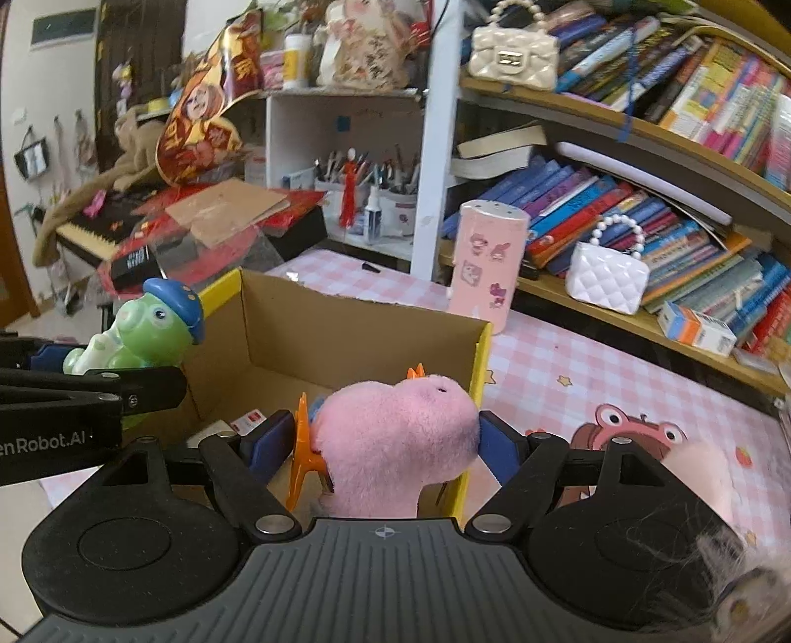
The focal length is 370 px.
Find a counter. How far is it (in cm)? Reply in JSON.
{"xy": [593, 376], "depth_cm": 41.6}
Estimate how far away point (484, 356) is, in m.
0.24
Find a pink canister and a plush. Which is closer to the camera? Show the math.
Pink canister: at (487, 267), depth ≈ 42.2 cm
Plush: at (396, 435), depth ≈ 11.5 cm
Depths: 11.5 < 42.2
Closer: plush
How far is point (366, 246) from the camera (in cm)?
71.0
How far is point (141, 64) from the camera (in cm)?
112.8
